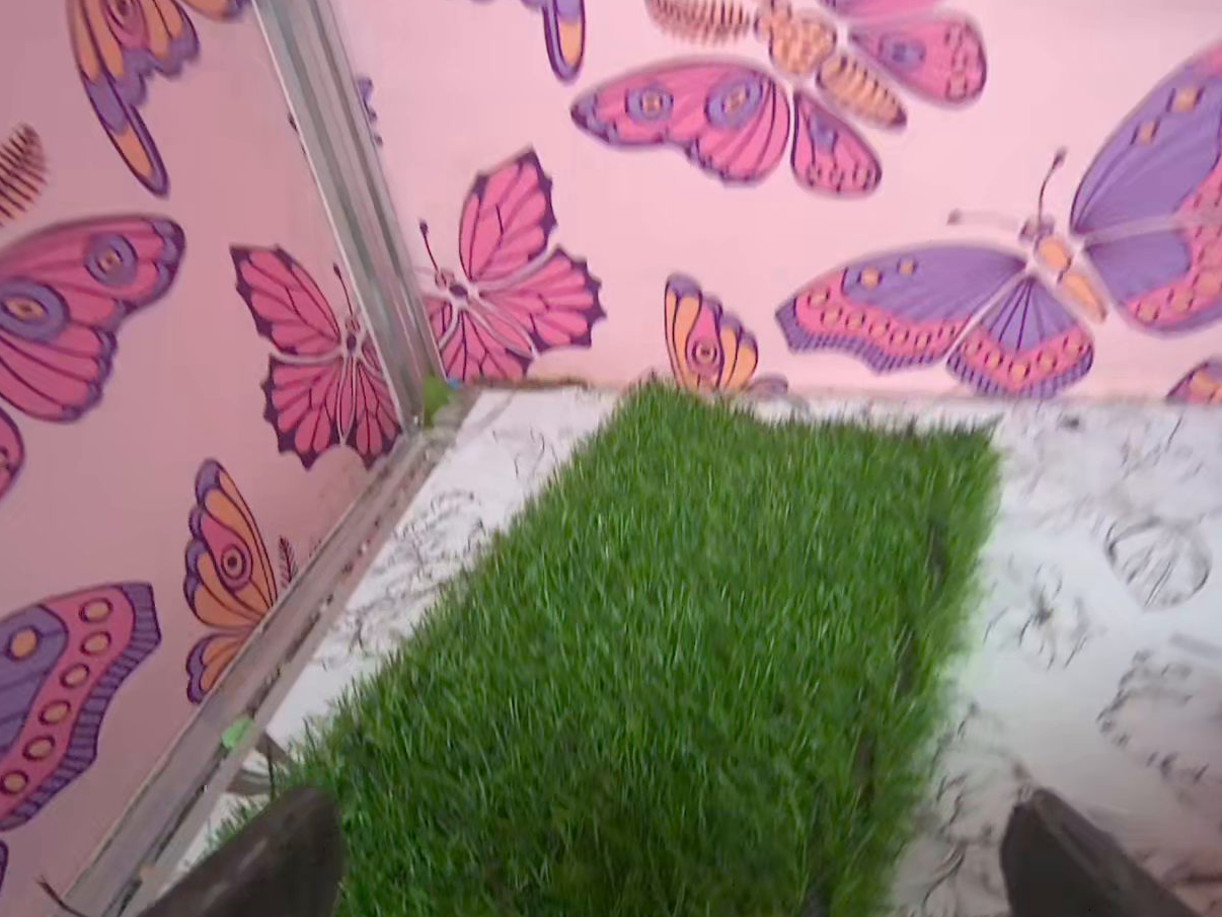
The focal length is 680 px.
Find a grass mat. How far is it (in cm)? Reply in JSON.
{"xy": [637, 636], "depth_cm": 29.9}
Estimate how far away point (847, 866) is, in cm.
22.5
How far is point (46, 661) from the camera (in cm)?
31.3
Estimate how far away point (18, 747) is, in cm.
30.2
